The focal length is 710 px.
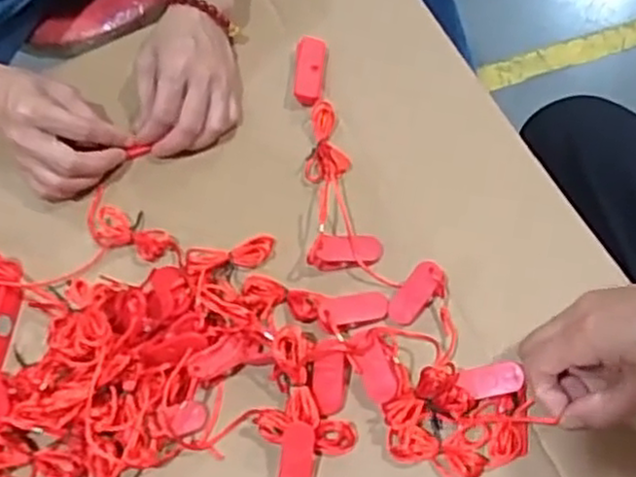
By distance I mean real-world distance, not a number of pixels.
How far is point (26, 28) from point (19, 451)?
0.50 m

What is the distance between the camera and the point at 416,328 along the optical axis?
0.49 metres

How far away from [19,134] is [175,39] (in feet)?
0.42

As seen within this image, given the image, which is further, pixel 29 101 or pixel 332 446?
pixel 29 101

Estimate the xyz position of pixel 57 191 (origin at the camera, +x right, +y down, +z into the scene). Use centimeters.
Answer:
(-18.8, -3.5, 56.5)

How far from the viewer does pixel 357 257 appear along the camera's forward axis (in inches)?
20.21

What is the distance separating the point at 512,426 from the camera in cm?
44.2

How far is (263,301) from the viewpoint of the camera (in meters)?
0.51

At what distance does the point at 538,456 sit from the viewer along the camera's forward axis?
0.44 m

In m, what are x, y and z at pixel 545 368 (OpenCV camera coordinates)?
(0.131, 0.075, 0.392)

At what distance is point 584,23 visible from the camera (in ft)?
3.77

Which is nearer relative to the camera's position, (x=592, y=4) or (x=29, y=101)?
(x=29, y=101)

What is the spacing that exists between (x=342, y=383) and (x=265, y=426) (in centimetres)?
5.6

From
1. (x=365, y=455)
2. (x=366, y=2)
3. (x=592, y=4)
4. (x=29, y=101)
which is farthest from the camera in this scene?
(x=592, y=4)

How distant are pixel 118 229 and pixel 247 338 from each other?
0.458 feet

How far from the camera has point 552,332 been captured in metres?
0.41

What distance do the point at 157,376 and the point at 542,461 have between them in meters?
0.26

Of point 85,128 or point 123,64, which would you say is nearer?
point 85,128

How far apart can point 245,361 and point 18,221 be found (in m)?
0.22

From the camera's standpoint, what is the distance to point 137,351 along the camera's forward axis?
49.8cm

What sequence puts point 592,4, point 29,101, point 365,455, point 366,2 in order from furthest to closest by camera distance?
point 592,4, point 366,2, point 29,101, point 365,455

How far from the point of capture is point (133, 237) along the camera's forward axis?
0.55m

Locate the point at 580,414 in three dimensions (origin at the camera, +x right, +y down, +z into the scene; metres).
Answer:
(0.151, 0.102, 0.391)
